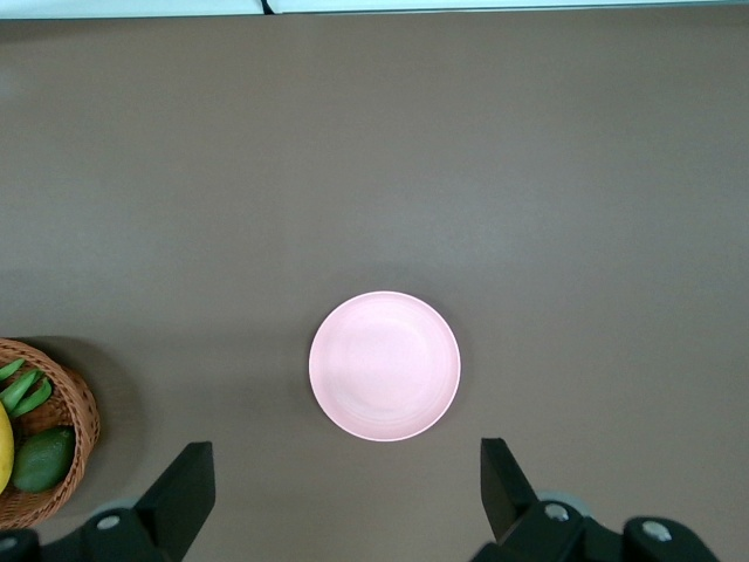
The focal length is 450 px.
Question: Looking at the picture, would you say the basket seen at (71, 406) is left or right of the pink plate seen at (383, 356)?
a: right
b: left
Answer: b

Question: The pink plate seen at (383, 356) narrower than 0.3 metres?
a: Yes
b: No
Answer: a

